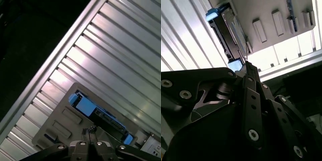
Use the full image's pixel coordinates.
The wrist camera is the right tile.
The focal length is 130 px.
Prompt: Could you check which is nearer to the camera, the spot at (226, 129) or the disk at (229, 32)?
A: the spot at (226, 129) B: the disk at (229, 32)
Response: A

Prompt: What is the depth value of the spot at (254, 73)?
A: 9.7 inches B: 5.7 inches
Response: B

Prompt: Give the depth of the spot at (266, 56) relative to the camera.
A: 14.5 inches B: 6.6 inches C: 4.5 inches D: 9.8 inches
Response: A

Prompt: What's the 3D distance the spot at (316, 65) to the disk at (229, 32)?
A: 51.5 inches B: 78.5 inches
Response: A

